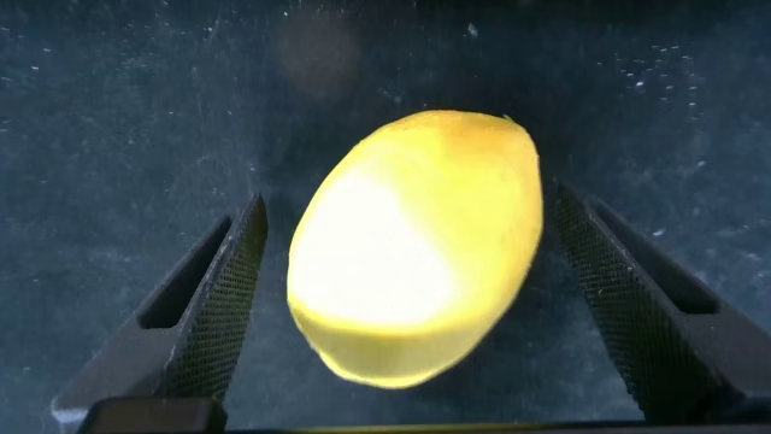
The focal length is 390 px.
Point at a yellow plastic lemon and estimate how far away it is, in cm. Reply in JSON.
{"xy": [418, 230], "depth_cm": 8.3}
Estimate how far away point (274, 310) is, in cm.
16.3
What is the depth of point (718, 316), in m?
0.07
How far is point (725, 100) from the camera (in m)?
0.14
